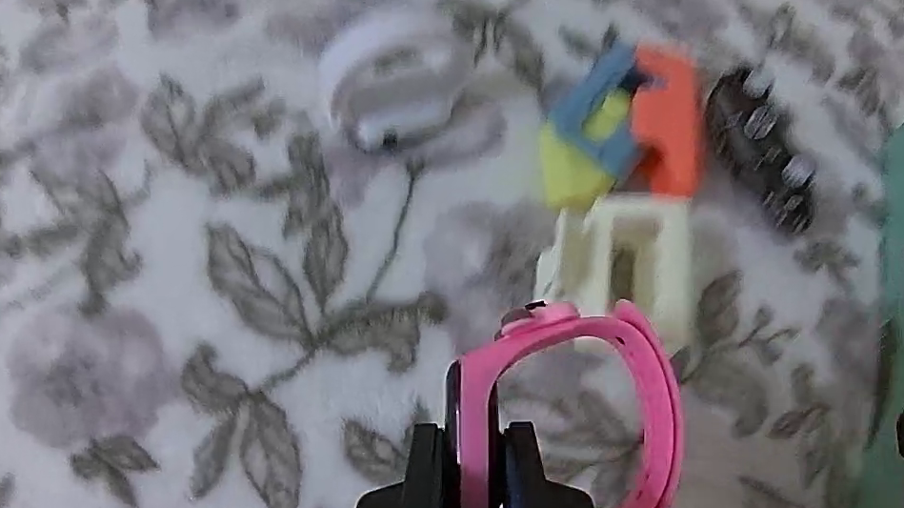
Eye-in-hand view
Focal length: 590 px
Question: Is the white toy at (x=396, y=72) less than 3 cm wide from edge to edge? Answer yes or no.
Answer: No.

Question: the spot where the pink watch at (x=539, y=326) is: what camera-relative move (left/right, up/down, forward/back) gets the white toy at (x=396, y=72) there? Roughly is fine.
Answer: 4 cm right; 10 cm down; 10 cm back.

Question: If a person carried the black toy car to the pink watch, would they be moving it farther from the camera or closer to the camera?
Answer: Closer.

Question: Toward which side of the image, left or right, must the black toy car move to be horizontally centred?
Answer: Left.

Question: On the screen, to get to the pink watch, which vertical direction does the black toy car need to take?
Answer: Down.

